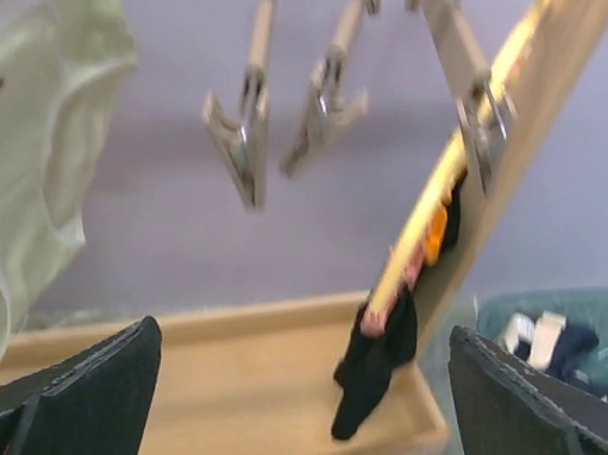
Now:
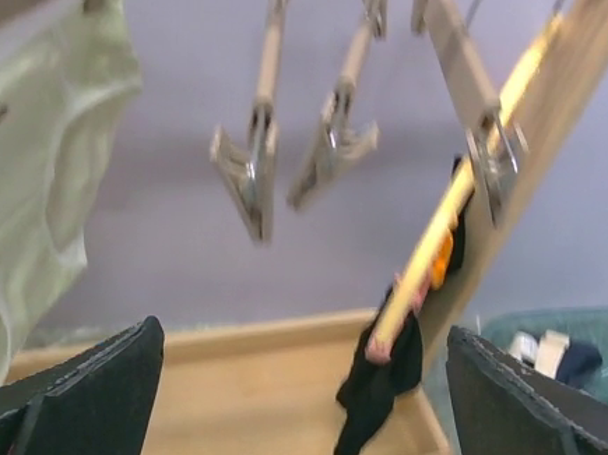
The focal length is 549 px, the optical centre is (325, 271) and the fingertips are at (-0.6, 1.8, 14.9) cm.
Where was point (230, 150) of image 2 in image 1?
[222, 116]
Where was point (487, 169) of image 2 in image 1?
[477, 137]
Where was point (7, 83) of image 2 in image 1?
[3, 55]
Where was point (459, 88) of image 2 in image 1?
[450, 59]
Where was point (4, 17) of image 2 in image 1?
out of view
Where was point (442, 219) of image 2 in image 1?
[434, 190]
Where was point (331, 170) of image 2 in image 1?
[322, 136]
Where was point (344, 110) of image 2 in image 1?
[335, 79]
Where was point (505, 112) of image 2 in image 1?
[495, 82]
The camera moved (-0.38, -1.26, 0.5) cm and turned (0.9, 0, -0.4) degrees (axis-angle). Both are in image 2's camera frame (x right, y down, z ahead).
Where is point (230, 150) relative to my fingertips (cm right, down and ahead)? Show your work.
Match in image 1: (222, 116)
Lens distortion: small
With the camera's turn undone = (222, 116) rotated by (-0.9, 0, 0.4) degrees = (223, 125)
Parallax in y = 125 - 150 = -25 px
Pixels from centre = 125 - 271 = -146 px
Depth = (focal length * move down - pixels from centre * move ahead) / parallax = (549 * (-1.26) - (-146) * 0.5) / (-25) = (-691.74 - (-73)) / (-25) = -618.74 / (-25) = 24.7 cm
Right of the camera = (x - centre x) * depth / focal length = (230 - 325) * 24.7 / 549 = -4.3 cm
Down from the camera = (y - centre y) * depth / focal length = (150 - 271) * 24.7 / 549 = -5.4 cm
Offset = (right, down, depth) - fingertips = (-4.3, -5.4, 24.7) - (-0.6, 1.8, 14.9) = (-3.7, -7.2, 9.8) cm
Between the fingers? no
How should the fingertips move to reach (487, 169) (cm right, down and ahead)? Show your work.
Match in image 1: (477, 137)
Lens distortion: small
With the camera's turn undone = (477, 137) rotated by (-0.9, 0, 0.4) degrees = (477, 147)
Parallax in y = 147 - 169 = -22 px
Pixels from centre = 147 - 271 = -124 px
Depth = (focal length * move down - pixels from centre * move ahead) / parallax = (549 * (-1.26) - (-124) * 0.5) / (-22) = (-691.74 - (-62)) / (-22) = -629.74 / (-22) = 28.6 cm
Right of the camera = (x - centre x) * depth / focal length = (487 - 325) * 28.6 / 549 = 8.4 cm
Down from the camera = (y - centre y) * depth / focal length = (169 - 271) * 28.6 / 549 = -5.3 cm
Offset = (right, down, depth) - fingertips = (8.4, -5.3, 28.6) - (-0.6, 1.8, 14.9) = (9.0, -7.1, 13.7) cm
Between the fingers? no
